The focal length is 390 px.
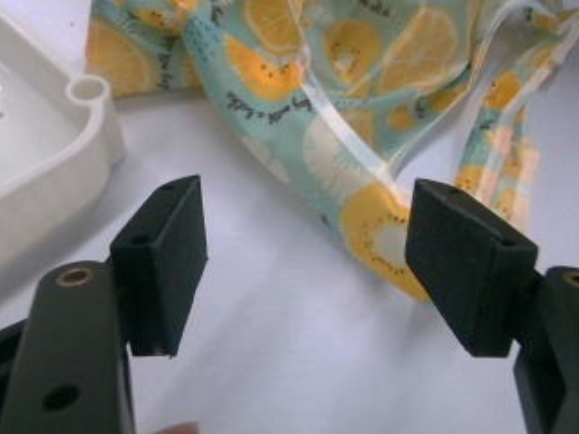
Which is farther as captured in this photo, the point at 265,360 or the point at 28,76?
the point at 28,76

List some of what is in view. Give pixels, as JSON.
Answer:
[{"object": "bag", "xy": [332, 82]}]

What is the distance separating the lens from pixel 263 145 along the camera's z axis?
164mm

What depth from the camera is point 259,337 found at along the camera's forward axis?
15.4 centimetres

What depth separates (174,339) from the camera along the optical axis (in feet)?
0.26

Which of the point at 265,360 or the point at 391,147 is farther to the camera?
the point at 391,147

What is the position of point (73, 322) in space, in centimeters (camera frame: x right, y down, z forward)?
(-3.3, 1.6, 5.9)

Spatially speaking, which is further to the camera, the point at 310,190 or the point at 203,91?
the point at 203,91

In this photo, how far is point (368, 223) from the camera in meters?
0.15

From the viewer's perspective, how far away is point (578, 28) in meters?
0.27

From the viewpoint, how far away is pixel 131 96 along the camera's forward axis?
0.21 m

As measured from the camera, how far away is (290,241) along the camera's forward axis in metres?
0.18

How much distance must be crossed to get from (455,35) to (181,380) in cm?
21.2

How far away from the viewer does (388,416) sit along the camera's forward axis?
0.15 meters

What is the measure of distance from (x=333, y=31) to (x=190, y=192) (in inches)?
6.14

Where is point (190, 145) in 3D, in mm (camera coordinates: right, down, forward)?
(-50, -36, 197)

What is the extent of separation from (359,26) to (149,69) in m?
0.11

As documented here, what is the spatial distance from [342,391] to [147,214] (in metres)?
0.11
